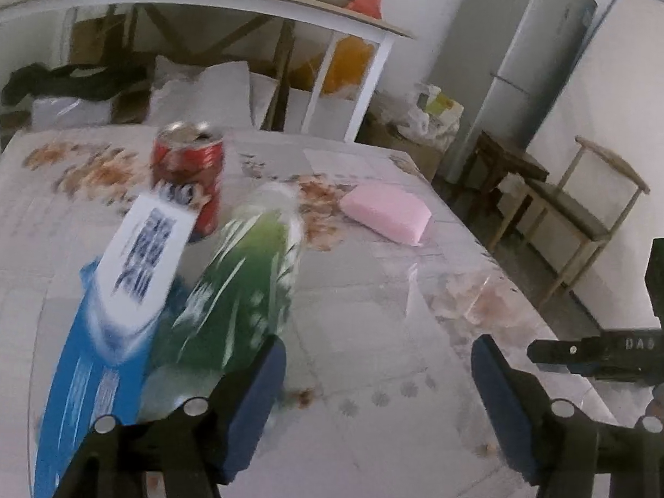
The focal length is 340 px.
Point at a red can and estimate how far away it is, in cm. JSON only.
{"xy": [188, 176], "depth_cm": 22.0}
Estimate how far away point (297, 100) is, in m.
1.445
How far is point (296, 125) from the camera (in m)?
1.447
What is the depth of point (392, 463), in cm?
17.7
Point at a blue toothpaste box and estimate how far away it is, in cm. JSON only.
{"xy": [103, 329], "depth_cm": 12.0}
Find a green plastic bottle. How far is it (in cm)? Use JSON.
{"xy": [244, 285], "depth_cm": 16.4}
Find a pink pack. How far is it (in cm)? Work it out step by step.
Pixel: (385, 215)
Endpoints: (350, 191), (425, 228)
Size in the image = sqrt((425 - 350)^2 + (228 - 191)^2) = 84 px
Actual size: about 9.5 cm
Depth = focal length * actual size / size in the image = 340 * 9.5 / 84 = 38.5 cm
